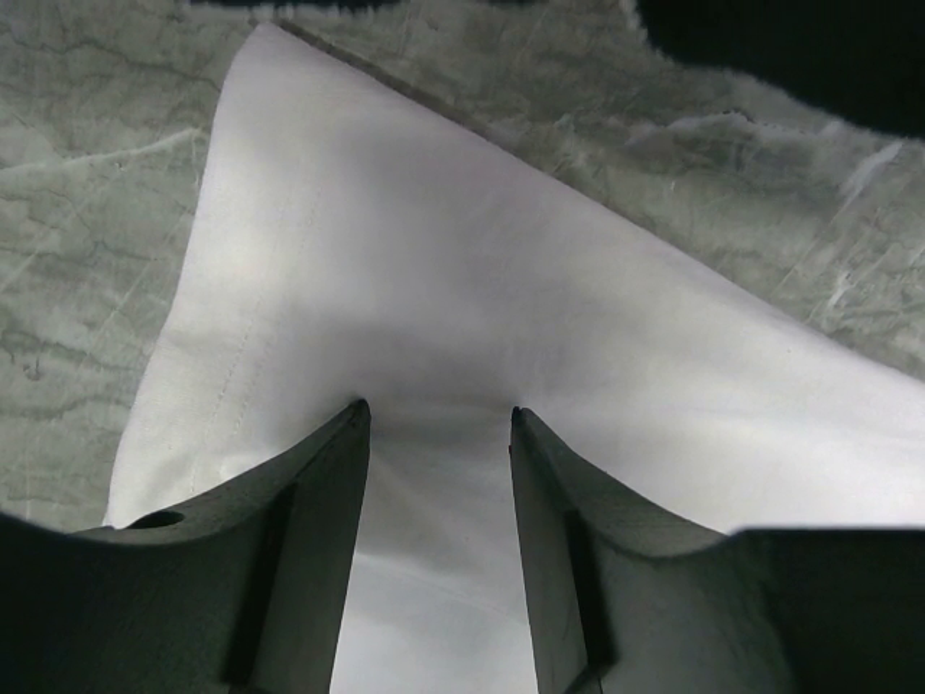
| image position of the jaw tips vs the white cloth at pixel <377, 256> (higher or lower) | Lower. |
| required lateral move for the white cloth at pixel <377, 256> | Left. |
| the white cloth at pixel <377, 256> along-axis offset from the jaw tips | 2.6cm. |
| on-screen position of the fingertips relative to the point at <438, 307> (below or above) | Below. |
